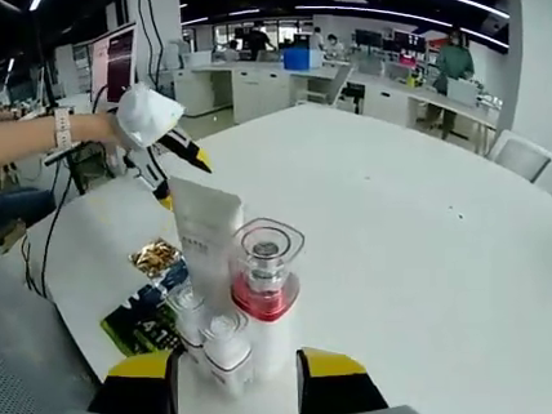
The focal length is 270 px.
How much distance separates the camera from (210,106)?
3.596 metres

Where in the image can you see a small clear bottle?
[187, 308]

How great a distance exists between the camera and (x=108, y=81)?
1.924 feet

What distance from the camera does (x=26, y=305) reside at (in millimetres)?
250

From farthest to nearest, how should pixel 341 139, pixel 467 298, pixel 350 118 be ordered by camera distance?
1. pixel 350 118
2. pixel 341 139
3. pixel 467 298

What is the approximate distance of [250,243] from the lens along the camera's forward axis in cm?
15.2

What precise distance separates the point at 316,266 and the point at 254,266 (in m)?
0.219

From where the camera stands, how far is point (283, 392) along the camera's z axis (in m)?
0.211

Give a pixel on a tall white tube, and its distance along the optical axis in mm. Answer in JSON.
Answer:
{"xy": [207, 228], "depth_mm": 166}

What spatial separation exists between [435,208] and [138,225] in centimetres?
56.4

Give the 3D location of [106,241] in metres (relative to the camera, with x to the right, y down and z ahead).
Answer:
(-0.275, 0.053, 0.380)

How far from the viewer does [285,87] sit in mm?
2549

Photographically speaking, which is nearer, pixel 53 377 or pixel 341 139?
pixel 53 377

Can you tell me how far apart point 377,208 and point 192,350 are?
402 millimetres

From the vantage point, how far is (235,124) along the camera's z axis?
125.64 inches

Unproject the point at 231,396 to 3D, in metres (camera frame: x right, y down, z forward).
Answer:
(-0.036, 0.174, 0.204)

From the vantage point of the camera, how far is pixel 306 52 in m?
2.591

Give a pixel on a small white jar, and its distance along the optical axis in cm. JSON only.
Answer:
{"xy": [227, 357], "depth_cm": 15.5}

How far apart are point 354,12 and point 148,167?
601.0cm

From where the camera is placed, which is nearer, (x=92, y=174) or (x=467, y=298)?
(x=467, y=298)
